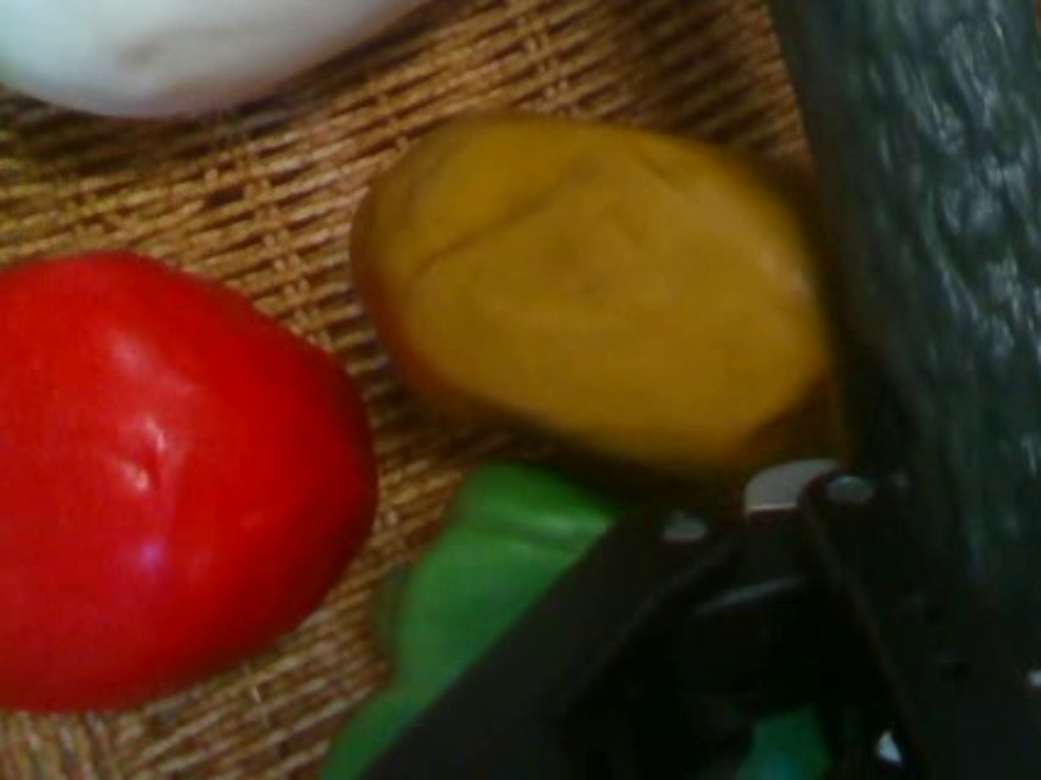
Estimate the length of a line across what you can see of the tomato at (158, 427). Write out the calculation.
Physical span ≈ 6.6 cm
Edge pixels: (158, 260), (158, 698)
Span in pixels = 698 - 260 = 438 px
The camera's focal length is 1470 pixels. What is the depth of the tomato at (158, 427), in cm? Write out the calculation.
Depth = focal length · physical span / span in pixels = 1470 · 6.6 / 438 = 22.2 cm
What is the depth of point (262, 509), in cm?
22.2
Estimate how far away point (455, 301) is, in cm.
21.6
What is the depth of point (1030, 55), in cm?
16.4
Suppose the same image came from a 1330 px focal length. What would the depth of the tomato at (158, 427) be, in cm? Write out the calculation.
Depth = focal length · physical span / span in pixels = 1330 · 6.6 / 438 = 20.0 cm
